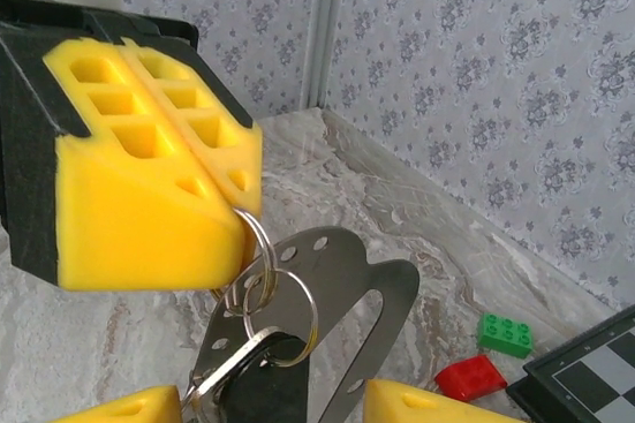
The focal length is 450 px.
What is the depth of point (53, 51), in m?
0.10
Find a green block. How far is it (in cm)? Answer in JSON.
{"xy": [505, 333], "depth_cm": 46.4}
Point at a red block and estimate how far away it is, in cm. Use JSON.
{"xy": [470, 376], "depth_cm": 42.4}
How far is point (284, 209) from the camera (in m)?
0.63
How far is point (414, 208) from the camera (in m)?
0.66
